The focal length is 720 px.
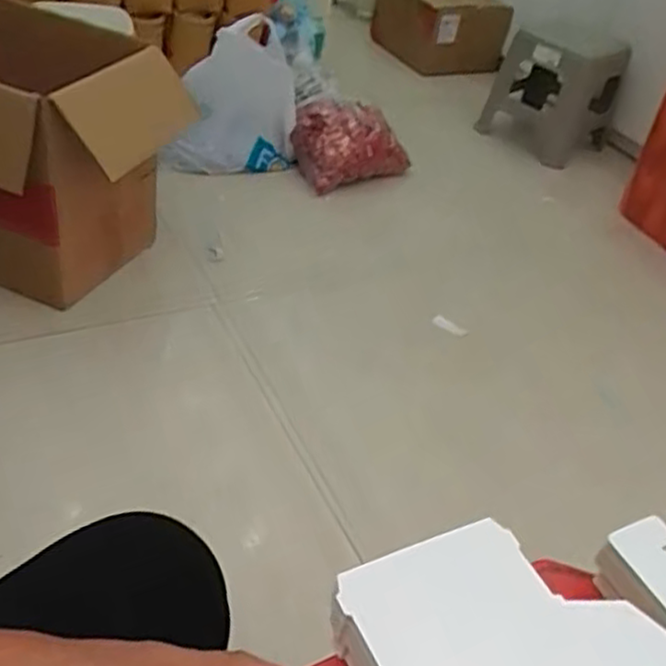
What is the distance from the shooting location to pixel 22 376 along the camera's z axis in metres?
1.251

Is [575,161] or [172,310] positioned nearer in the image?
[172,310]

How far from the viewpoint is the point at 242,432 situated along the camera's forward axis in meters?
1.416

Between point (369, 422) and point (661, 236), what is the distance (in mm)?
867

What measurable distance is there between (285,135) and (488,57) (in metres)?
0.874

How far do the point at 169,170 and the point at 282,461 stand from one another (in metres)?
0.728

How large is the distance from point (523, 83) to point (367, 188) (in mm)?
626

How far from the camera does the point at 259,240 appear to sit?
159.5 cm

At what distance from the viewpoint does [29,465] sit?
128.0cm

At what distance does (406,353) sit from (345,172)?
0.515m

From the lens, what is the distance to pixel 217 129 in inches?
66.37

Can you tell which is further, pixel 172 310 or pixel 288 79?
pixel 288 79

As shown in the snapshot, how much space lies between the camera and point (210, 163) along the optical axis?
171.8 centimetres

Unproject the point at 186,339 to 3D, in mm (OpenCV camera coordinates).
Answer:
(-280, 13, 1382)

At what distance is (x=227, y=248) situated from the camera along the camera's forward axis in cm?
155.6

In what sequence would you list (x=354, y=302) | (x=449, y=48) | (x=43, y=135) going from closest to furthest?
(x=43, y=135) → (x=354, y=302) → (x=449, y=48)

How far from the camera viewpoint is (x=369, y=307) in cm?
151.9

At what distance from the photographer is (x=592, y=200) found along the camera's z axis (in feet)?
6.124

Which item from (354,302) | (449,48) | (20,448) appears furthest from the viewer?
(449,48)

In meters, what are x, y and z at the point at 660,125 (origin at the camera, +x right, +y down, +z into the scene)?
(0.761, -0.483, 1.698)

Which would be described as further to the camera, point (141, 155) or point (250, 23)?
point (250, 23)

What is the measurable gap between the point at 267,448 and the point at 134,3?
112.3cm

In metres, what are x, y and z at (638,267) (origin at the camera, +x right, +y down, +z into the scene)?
(0.708, -0.152, 1.683)
